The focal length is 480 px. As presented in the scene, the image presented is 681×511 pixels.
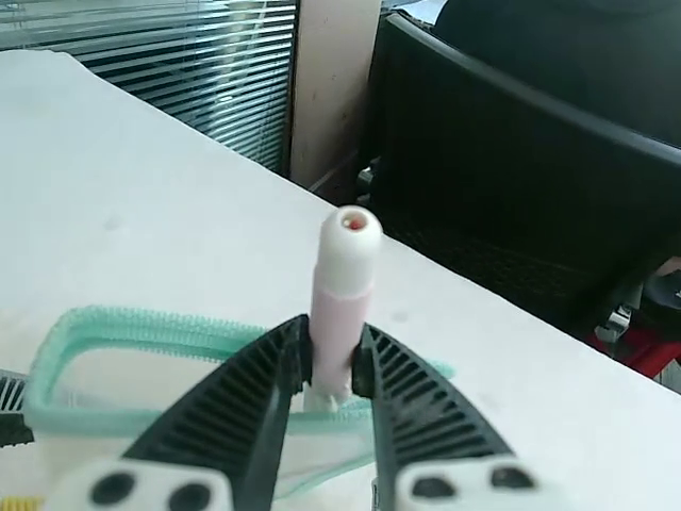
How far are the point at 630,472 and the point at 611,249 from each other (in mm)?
341

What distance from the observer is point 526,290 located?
2.406ft

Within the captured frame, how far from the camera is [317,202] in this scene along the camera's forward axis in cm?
53.9

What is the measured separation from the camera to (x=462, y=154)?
2.081 ft

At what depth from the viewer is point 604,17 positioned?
575 mm

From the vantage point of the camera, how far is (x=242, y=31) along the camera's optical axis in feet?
3.539

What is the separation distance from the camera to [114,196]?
47.9cm

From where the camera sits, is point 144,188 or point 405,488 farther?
point 144,188

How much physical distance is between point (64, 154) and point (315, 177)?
1.058 metres

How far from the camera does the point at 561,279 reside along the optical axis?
701 millimetres

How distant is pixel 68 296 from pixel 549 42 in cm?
61.6

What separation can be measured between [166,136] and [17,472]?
1.368ft

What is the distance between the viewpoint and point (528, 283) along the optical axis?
0.726 metres

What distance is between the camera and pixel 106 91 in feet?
2.106

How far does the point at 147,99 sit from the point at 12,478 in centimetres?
85.0

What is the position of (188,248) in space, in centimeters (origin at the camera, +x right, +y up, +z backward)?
(-14.9, 0.7, -44.1)

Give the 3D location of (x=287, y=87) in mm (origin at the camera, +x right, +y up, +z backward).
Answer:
(-170, 448, -1283)

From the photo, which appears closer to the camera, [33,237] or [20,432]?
[20,432]

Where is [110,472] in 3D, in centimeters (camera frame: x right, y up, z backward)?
(-3.8, -3.4, -7.5)

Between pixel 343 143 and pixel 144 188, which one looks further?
pixel 343 143

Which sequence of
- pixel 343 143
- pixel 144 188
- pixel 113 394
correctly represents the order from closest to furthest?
pixel 113 394 → pixel 144 188 → pixel 343 143

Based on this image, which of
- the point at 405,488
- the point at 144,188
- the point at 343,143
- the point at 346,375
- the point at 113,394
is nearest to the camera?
the point at 405,488

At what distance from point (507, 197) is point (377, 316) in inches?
12.28
